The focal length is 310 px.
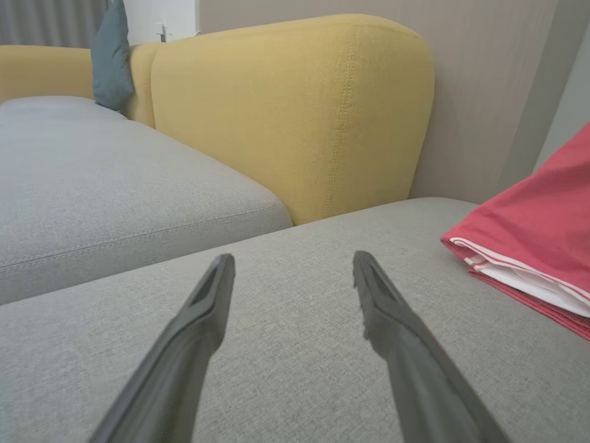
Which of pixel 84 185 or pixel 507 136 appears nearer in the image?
pixel 84 185

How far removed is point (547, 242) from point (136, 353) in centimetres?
35.8

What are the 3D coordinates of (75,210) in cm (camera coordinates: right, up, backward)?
(-32.2, 1.6, -43.7)

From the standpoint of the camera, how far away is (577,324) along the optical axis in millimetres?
252

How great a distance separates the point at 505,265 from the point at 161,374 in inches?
13.13

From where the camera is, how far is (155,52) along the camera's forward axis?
1.326m

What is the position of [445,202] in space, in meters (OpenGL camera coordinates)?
(0.299, 0.037, -0.605)

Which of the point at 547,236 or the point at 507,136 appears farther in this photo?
the point at 507,136

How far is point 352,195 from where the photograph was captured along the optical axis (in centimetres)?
62.4

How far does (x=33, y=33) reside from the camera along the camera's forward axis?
100.36 inches

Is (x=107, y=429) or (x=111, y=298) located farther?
(x=111, y=298)

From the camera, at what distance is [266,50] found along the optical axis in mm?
667

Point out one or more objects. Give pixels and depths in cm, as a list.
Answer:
- teal pillow (111, 54): 143.2 cm
- rounded mustard-yellow backrest (292, 111): 61.9 cm

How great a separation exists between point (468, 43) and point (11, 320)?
83.6 centimetres

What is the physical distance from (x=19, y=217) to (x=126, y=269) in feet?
0.530

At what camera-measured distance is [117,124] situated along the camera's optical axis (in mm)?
1107

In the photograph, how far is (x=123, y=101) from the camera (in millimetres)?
1527

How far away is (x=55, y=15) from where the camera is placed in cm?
260.9
